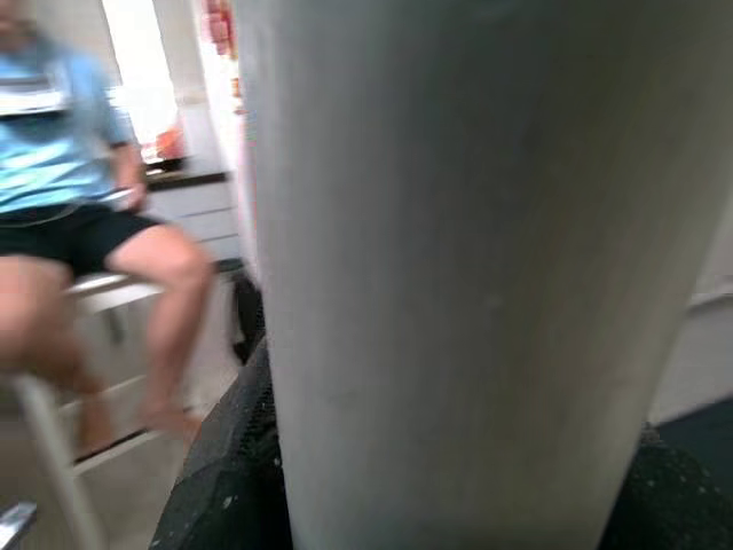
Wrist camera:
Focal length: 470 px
(1) Is the spot at <661, 39> more distant from the camera than 8 cm?
A. Yes
B. No
Solution: B
(2) How far into the scene is the spot at <430, 62>, counting from the camera?
A. 4 cm
B. 8 cm
Solution: A
(3) Estimate the distance from the camera to the spot at <600, 523>.
A. 2 cm
B. 12 cm
C. 6 cm
D. 3 cm
Solution: C
(4) Judge whether the spot at <315, 119> lies more than 9 cm away from the camera.
A. Yes
B. No
Solution: B
(5) the depth at the spot at <671, 68>?
A. 6 cm
B. 3 cm
C. 9 cm
D. 4 cm
Solution: D
(6) How far off is the spot at <567, 205> from whoever took this picture?
A. 8 cm
B. 16 cm
C. 4 cm
D. 32 cm
Solution: C
